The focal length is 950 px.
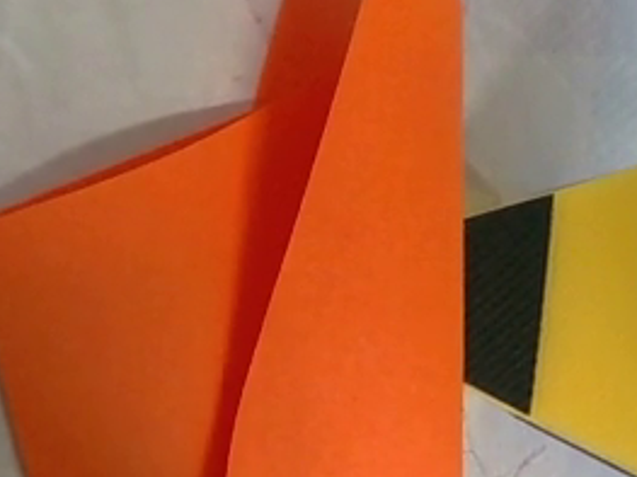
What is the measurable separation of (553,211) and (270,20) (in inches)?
1.94

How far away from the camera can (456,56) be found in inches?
4.64

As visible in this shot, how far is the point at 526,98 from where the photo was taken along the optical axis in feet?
0.513

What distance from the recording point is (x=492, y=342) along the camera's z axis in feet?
0.413

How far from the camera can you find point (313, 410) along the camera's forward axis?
3.97 inches

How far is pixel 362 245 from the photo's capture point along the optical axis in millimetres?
106

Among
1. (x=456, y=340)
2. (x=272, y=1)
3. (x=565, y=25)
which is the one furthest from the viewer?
(x=565, y=25)

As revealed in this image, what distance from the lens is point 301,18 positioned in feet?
0.335

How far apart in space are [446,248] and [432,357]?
0.013 metres

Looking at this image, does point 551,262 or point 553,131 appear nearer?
point 551,262

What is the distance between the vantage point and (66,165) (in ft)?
0.254

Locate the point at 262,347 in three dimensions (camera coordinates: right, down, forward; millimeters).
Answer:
(-6, 11, 96)

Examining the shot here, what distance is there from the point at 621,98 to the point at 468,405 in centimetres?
7.9

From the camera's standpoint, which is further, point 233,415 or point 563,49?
point 563,49

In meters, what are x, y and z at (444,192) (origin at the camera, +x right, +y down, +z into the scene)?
(0.015, -0.005, 0.116)

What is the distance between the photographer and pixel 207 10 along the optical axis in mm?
90

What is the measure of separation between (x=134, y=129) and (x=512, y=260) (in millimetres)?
61

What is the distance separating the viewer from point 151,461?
0.283 ft

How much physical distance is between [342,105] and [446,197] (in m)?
0.020

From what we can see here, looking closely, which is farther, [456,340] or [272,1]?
[456,340]

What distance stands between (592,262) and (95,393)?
0.237ft

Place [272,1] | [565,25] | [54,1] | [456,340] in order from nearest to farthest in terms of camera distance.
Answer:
1. [54,1]
2. [272,1]
3. [456,340]
4. [565,25]

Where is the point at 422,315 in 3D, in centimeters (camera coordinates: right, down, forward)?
(1.2, 0.9, 11.3)
